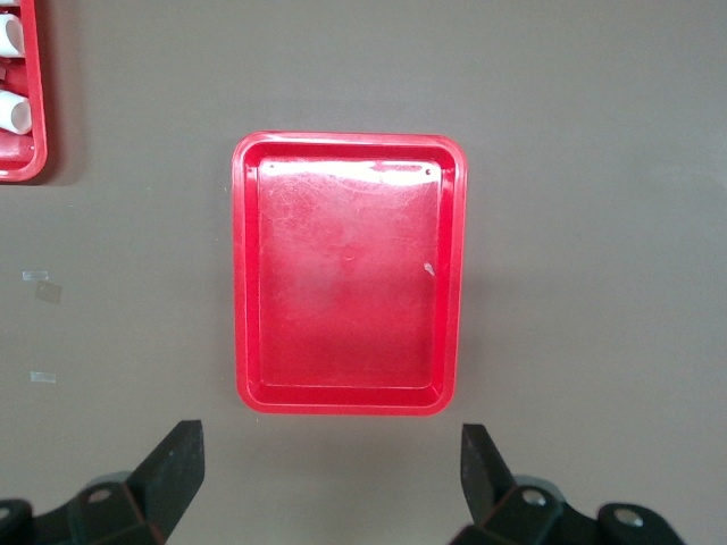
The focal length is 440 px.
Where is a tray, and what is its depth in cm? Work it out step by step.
Pixel: (347, 273)
Opposite edges: (344, 413), (350, 134)
Size in pixels = sqrt((350 - 344)**2 + (413 - 134)**2) = 279 px
Actual size ~ 33.1 cm
Depth = focal length * actual size / size in pixels = 440 * 33.1 / 279 = 52.2 cm
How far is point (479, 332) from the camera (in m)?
0.556
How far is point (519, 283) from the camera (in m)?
0.547
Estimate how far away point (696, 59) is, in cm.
50.9
